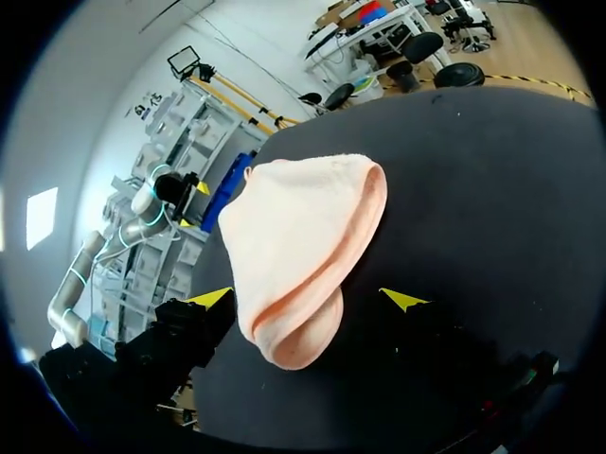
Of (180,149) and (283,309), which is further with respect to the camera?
(180,149)

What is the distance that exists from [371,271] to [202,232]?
2.158 metres

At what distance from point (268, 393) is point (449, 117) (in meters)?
0.346

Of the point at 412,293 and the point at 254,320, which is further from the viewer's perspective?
the point at 254,320

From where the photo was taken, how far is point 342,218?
0.154m

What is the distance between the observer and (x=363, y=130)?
25.0cm

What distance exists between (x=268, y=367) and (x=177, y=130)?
2.203 m

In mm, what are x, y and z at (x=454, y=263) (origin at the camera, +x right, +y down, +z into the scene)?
(91, 24, 97)

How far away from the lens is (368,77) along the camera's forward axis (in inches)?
63.60

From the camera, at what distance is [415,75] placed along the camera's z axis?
1.228m

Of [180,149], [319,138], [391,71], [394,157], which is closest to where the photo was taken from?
[394,157]

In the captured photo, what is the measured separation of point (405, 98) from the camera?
0.670ft

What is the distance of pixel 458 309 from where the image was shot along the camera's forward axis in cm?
8.2

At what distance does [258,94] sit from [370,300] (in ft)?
7.878

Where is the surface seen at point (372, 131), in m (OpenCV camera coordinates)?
(0.085, -0.122, 0.231)

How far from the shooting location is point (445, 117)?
14.3cm

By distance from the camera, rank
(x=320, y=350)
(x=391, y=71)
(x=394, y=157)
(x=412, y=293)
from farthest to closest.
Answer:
(x=391, y=71) > (x=394, y=157) > (x=320, y=350) > (x=412, y=293)

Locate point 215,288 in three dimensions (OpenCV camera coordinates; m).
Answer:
(-0.225, 0.155, 0.432)

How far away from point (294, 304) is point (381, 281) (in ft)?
0.228

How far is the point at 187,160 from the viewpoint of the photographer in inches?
63.53

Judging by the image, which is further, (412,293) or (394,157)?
(394,157)

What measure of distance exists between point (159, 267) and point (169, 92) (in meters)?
1.979

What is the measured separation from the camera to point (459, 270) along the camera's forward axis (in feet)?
0.304
